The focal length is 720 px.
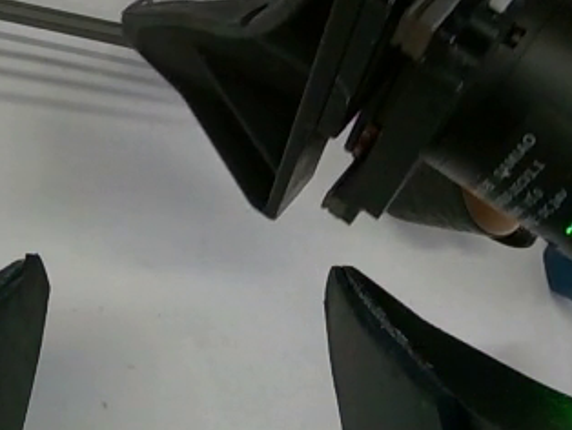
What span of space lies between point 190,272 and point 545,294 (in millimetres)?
325

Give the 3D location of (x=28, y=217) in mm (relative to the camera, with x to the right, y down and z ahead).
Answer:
(-129, 1, 347)

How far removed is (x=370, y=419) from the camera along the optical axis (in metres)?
0.11

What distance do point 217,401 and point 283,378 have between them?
4.7cm

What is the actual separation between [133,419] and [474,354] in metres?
0.32

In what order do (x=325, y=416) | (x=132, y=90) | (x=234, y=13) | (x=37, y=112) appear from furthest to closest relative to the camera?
(x=325, y=416)
(x=132, y=90)
(x=37, y=112)
(x=234, y=13)

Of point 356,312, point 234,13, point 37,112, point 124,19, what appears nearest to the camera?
point 356,312

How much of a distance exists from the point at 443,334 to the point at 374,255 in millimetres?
378

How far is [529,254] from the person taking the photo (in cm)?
58.2

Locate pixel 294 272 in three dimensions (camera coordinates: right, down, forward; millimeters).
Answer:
(4, 35, 446)

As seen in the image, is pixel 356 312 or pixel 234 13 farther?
pixel 234 13

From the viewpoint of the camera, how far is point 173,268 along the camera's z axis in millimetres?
396

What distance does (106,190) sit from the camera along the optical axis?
37.2cm

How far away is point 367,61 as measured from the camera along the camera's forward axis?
141 mm

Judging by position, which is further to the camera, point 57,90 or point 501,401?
point 57,90

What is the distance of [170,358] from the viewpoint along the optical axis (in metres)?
0.40

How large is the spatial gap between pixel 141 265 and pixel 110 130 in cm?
7.5

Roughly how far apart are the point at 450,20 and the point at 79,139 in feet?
0.88

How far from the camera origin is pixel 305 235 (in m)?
0.45

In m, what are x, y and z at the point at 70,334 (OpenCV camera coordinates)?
(-0.111, 0.062, 0.360)

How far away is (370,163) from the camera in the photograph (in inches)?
6.97

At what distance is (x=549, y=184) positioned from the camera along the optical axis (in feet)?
0.53

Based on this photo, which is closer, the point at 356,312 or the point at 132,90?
the point at 356,312
